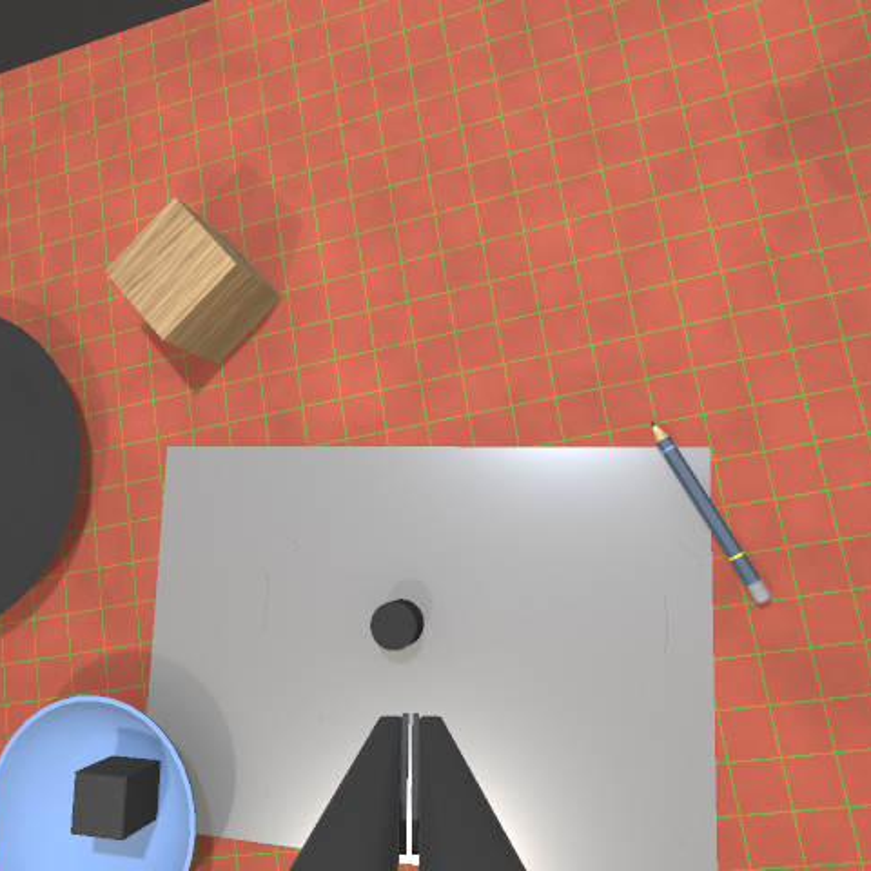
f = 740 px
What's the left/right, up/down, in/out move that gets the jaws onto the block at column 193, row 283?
The fingertips need to go 127 millimetres to the left, 2 millimetres up and 326 millimetres forward.
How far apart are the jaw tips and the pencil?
Around 304 millimetres, I'd say.
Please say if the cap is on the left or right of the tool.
Left, no doubt.
